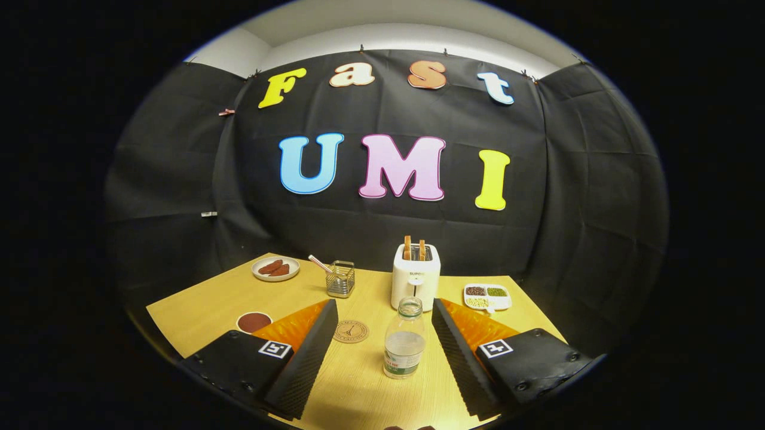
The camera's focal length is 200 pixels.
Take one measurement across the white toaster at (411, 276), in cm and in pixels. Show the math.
Physical span ≈ 11.8 cm
Edges: (392, 275), (439, 279)
Apparent span = √((439 - 392)² + (279 - 275)²) = 47 px
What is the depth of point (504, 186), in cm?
73.0
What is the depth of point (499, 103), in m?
0.67
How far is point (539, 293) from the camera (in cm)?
70.1
